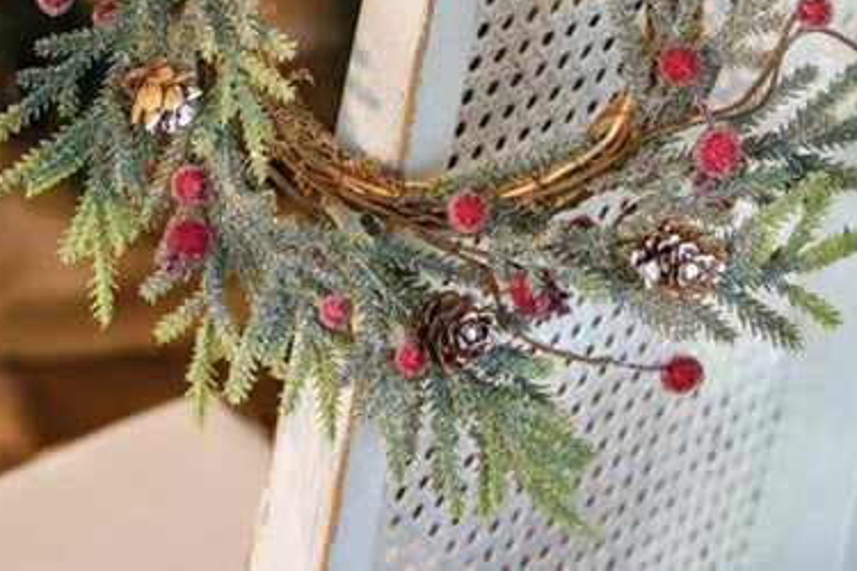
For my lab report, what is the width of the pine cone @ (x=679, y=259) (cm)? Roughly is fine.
4 cm.
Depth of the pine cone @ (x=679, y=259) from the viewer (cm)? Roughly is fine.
112 cm.
